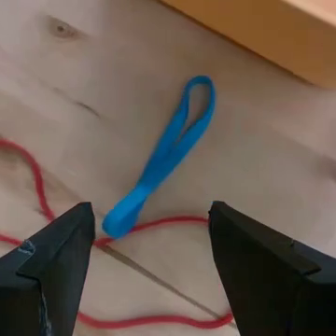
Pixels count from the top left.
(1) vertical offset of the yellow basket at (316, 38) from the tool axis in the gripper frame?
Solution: Move 6 centimeters up.
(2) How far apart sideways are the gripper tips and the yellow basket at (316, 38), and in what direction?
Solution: Approximately 5 centimeters to the right.
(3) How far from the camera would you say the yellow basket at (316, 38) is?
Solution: About 9 centimeters.
